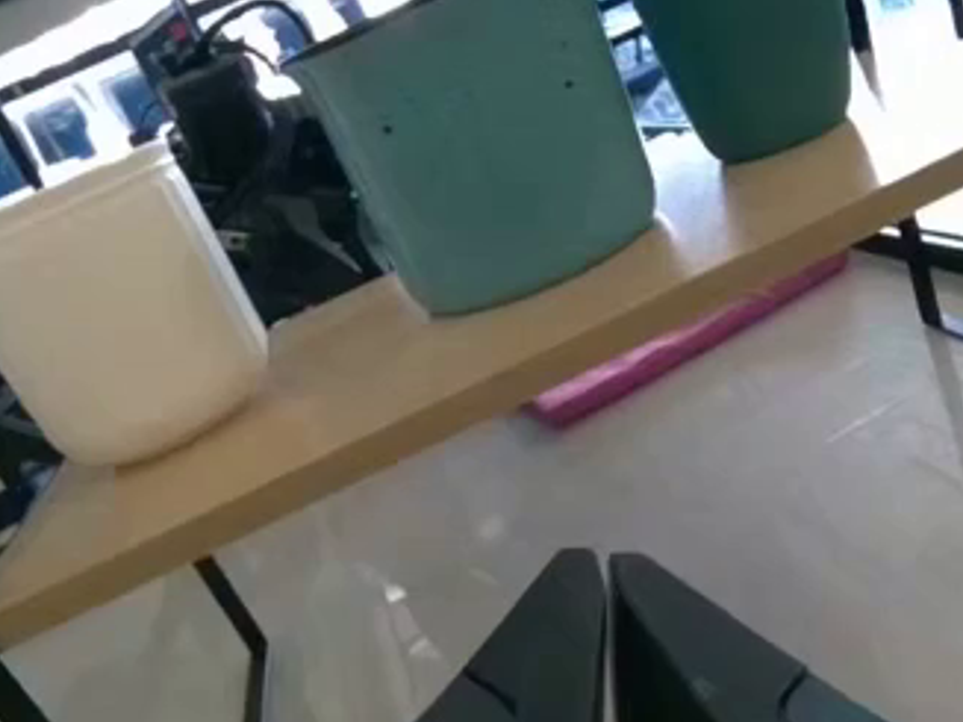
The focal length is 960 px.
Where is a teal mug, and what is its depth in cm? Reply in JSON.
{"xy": [469, 101], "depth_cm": 28.6}
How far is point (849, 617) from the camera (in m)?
0.34
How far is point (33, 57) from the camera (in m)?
3.04
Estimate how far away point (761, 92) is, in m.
0.34
